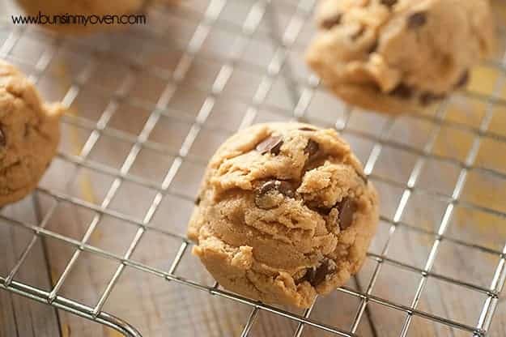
How far does the surface at <161, 171> lie from the point of view of this shot? Answer: It's about 33.4 cm away.
How far does the round cookie dough ball at <283, 214> lie from the point of view of this shot? Answer: It's about 28.0 cm away.
How far does the chocolate chip at <270, 192> lie from the point of view of this shot? Answer: It's about 28.1 cm away.
How far does the surface at <267, 164> lie from the point of view of this shot? Answer: It's about 28.4 cm away.
How far does the surface at <376, 120> lie from the point of view of this shot? Answer: It's about 35.0 cm away.
How far does the surface at <253, 57> lie from the point of view of this shot? Answer: It's about 36.4 cm away.
Compute the norm of the vector from the round cookie dough ball at <283, 214> to the chocolate chip at <270, 192>. Answer: About 0.7 cm.
Judging from the image, how far is the surface at <253, 57> from the surface at <161, 171>? Answer: Somewhere around 5.6 cm.
